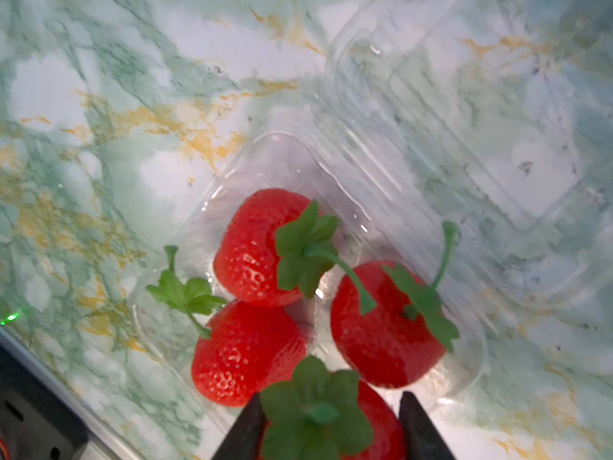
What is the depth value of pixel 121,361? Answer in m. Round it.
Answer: 0.17 m.
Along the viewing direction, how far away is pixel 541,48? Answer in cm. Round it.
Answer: 10 cm.
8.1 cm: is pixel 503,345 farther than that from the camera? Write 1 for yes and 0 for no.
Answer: 1
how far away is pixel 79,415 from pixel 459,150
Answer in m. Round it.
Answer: 0.25 m.
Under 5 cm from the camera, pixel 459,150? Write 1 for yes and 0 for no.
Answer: 0
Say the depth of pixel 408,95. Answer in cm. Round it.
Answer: 11 cm.
